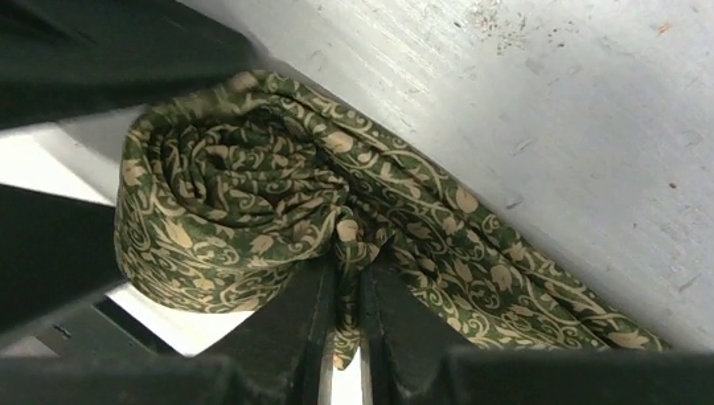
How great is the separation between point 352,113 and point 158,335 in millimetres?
212

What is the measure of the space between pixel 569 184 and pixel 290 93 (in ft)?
0.210

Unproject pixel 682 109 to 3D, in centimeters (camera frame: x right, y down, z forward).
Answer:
(5.5, -1.6, 9.6)

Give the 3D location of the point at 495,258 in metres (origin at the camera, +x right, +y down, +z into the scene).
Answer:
(0.032, 0.013, 0.132)

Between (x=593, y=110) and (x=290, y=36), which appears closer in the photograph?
(x=593, y=110)

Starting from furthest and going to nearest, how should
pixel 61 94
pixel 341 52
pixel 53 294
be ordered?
pixel 53 294 → pixel 341 52 → pixel 61 94

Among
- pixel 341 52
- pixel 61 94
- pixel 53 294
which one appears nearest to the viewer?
pixel 61 94

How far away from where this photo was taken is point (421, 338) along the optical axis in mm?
86

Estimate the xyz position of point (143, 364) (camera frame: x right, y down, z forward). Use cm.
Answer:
(-1.2, 0.9, 3.3)

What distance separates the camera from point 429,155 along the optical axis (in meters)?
0.130

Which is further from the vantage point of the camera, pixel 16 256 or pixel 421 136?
pixel 16 256

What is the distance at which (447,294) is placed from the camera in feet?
0.477

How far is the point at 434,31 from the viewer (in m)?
0.109

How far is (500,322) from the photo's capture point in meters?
0.142

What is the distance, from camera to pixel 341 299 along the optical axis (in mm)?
132

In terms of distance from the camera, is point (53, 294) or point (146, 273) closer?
point (146, 273)

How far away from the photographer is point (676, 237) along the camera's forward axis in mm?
113

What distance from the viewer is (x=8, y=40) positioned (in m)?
0.099

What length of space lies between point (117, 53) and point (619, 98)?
9.3 centimetres

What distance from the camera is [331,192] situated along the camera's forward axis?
133mm

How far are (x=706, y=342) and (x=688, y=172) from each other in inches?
1.82

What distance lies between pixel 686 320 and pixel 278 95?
104 mm

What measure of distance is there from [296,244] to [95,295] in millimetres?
75
